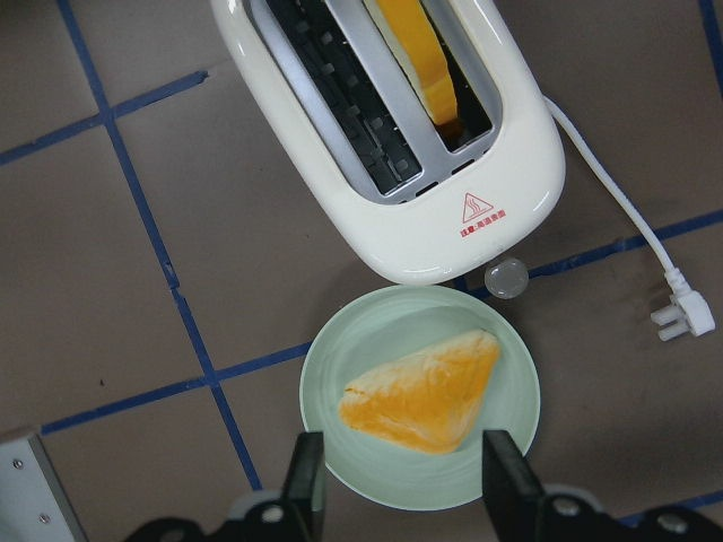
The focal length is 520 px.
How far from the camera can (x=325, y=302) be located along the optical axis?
453mm

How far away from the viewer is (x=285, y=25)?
286mm

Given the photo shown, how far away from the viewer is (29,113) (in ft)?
1.484

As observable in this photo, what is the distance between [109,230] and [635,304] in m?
0.455

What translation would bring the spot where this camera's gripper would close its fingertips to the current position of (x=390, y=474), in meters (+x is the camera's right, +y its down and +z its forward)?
(0.009, 0.123, 0.302)

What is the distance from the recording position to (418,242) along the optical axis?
0.281m

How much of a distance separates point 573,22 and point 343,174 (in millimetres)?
251

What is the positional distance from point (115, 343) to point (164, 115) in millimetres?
210

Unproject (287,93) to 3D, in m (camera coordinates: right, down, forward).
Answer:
(-0.042, -0.092, 0.274)

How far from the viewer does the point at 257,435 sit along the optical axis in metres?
0.478

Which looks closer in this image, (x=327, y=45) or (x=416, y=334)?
(x=327, y=45)

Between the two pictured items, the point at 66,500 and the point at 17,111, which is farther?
the point at 66,500

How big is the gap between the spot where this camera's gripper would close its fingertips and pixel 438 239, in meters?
0.144

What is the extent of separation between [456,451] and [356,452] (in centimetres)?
8.9

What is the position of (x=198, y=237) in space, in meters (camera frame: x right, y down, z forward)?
(-0.148, -0.026, 0.455)

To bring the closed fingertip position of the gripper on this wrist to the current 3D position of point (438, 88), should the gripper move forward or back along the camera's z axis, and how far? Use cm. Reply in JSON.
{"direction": "forward", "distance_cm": 7.4}

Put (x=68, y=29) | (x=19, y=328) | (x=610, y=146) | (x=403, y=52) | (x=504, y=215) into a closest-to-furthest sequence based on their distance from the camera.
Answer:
(x=403, y=52), (x=504, y=215), (x=610, y=146), (x=68, y=29), (x=19, y=328)

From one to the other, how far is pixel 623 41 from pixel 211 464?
0.503 metres

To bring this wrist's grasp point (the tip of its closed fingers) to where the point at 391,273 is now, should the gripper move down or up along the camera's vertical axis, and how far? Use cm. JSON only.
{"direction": "up", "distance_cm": 5.7}

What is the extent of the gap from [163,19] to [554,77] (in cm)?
32.0

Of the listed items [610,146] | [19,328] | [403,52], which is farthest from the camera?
[19,328]

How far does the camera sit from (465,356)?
41.1 centimetres

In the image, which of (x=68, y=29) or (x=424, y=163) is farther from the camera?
(x=68, y=29)

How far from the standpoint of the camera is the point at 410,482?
460 millimetres

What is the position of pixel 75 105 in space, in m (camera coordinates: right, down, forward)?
(-0.252, -0.140, 0.447)

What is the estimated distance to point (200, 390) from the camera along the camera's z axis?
1.562 ft

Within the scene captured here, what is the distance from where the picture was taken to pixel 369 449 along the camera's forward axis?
46.2 centimetres
